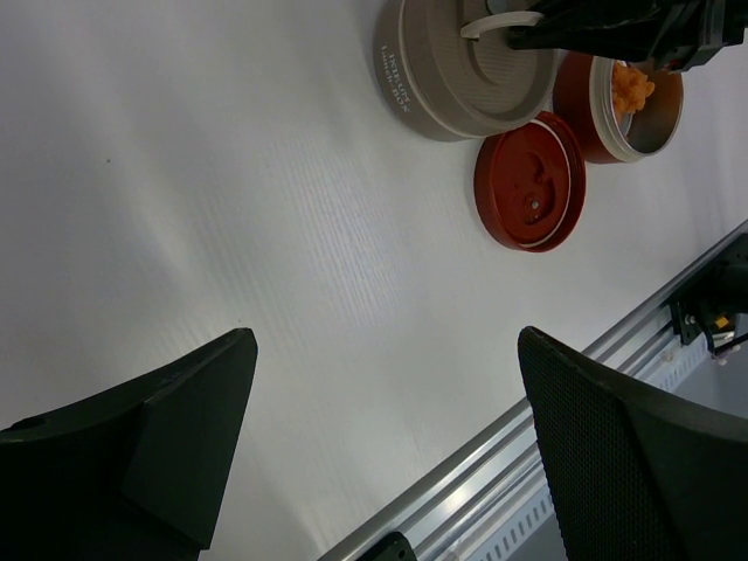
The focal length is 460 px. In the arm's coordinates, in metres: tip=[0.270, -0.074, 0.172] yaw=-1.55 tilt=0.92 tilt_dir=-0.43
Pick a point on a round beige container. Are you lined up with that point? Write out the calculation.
Round beige container: pixel (450, 76)
Spot straight below the gripper: (259, 296)
Offset right in the image ≈ 0.102 m
Offset up in the image ≈ 0.133 m
Image right, in the arm's axes = (cos(yaw), sin(yaw)) = (cos(-1.55), sin(-1.55)) = (0.021, -1.000)
Image up, in the arm's axes = (-sin(yaw), cos(yaw)) = (1.000, 0.021)
Move = offset right × image right + offset up × image up = 0.102 × (0.021, -1.000) + 0.133 × (1.000, 0.021) = (0.135, -0.099) m
New position = tip + move = (0.270, -0.074) + (0.135, -0.099) = (0.405, -0.173) m
Length of the move = √(0.135² + (-0.099)²) = 0.167 m
Lined up (within 0.02 m)? 0.167 ≥ 0.02, so no
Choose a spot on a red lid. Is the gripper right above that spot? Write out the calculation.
Red lid: pixel (531, 175)
Spot straight below the gripper: (259, 296)
Offset right in the image ≈ 0.234 m
Offset up in the image ≈ 0.091 m
Image right, in the arm's axes = (cos(yaw), sin(yaw)) = (cos(-1.55), sin(-1.55)) = (0.021, -1.000)
Image up, in the arm's axes = (-sin(yaw), cos(yaw)) = (1.000, 0.021)
Move = offset right × image right + offset up × image up = 0.234 × (0.021, -1.000) + 0.091 × (1.000, 0.021) = (0.096, -0.232) m
New position = tip + move = (0.270, -0.074) + (0.096, -0.232) = (0.366, -0.306) m
Length of the move = √(0.096² + (-0.232)²) = 0.251 m
Lined up (within 0.02 m)? 0.251 ≥ 0.02, so no
